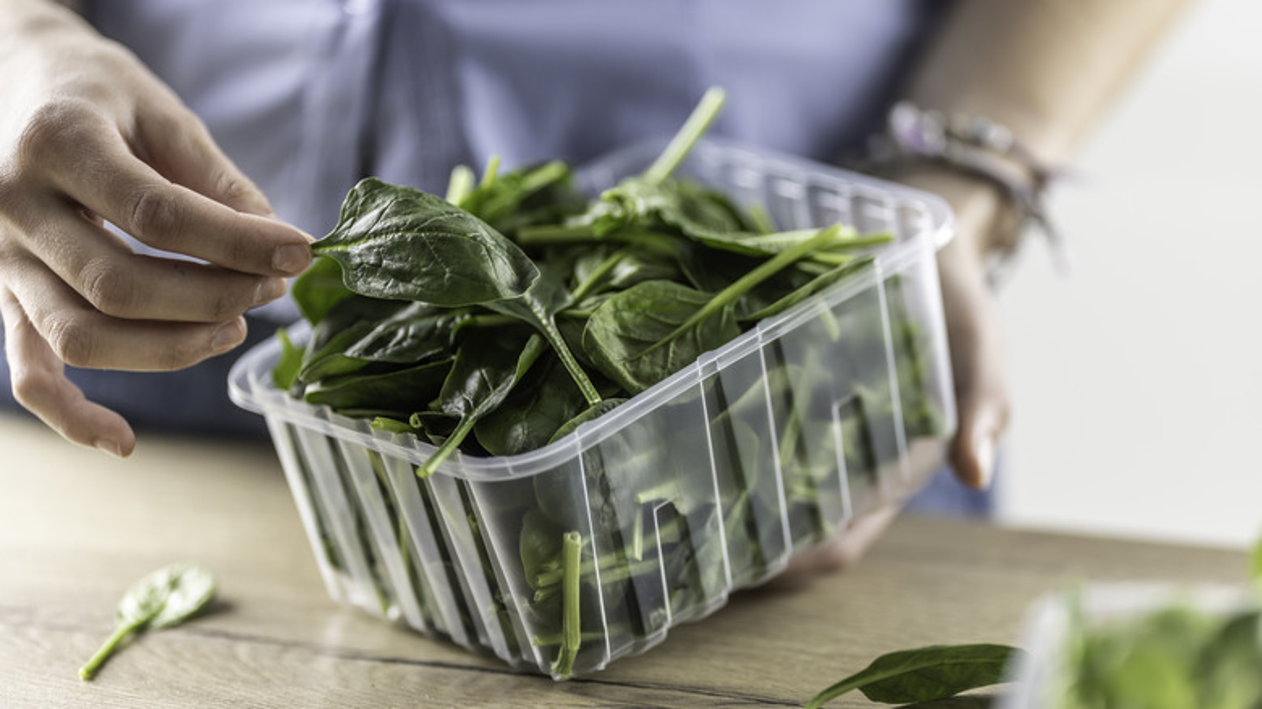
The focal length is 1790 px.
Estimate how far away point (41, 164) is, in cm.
38.2
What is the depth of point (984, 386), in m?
0.49
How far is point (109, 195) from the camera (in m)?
0.37
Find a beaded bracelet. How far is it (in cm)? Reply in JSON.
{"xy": [976, 161], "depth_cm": 55.8}
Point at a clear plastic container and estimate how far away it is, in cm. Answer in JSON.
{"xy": [647, 457], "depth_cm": 39.0}
